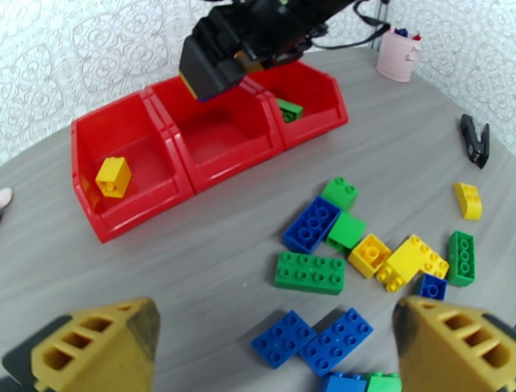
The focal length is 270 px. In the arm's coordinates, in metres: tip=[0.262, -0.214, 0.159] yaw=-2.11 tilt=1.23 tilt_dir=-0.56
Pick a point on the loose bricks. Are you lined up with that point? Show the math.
Loose bricks: at (309, 271)
Where the gripper would land if lowered straight down: (264, 358)
Gap right in the image ≈ 0.041 m
Gap up in the image ≈ 0.081 m
Image right, in the arm's axes = (cos(yaw), sin(yaw)) = (cos(-2.11), sin(-2.11)) = (-0.513, -0.858)
Image up, in the arm's axes = (-sin(yaw), cos(yaw)) = (0.858, -0.513)
Move = gap right * image right + gap up * image up = 0.041 * (-0.513, -0.858) + 0.081 * (0.858, -0.513) = (0.048, -0.077) m
Goal = tip + move = (0.262, -0.214) + (0.048, -0.077) = (0.310, -0.291) m
Length of the move = sqrt(0.048^2 + (-0.077)^2) = 0.091 m
Lined up (within 0.02 m)? 0.091 >= 0.02, so no
